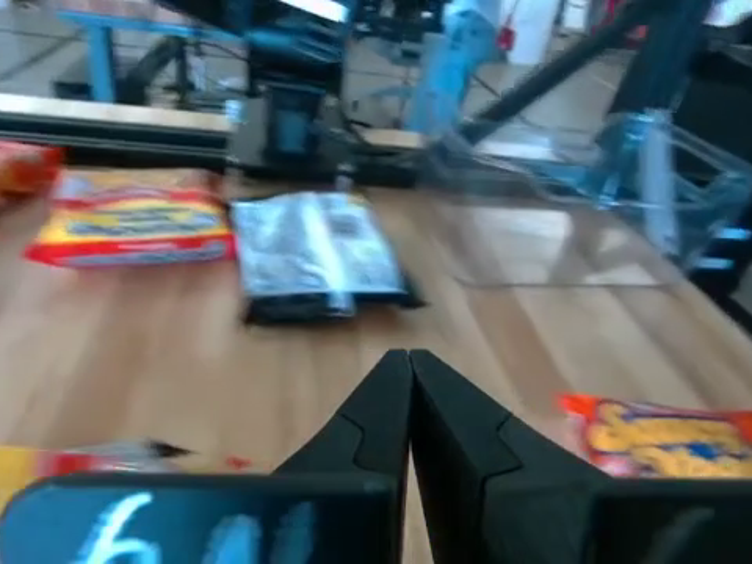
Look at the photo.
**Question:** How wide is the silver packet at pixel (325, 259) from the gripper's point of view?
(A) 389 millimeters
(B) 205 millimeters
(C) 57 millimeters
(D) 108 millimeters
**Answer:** (D) 108 millimeters

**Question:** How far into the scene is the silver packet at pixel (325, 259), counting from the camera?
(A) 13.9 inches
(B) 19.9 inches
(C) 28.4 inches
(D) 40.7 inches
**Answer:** (A) 13.9 inches

